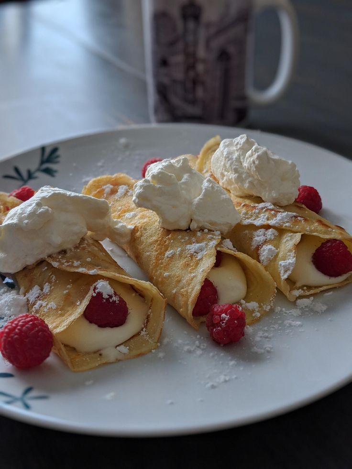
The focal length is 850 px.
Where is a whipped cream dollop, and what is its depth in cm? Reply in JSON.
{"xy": [184, 197], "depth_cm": 44.5}
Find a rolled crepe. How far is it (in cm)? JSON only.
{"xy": [179, 254], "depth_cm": 44.2}
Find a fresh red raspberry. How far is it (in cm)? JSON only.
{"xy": [106, 310], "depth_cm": 40.8}
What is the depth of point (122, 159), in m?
0.56
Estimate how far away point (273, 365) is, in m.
0.39
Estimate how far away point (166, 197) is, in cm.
44.1
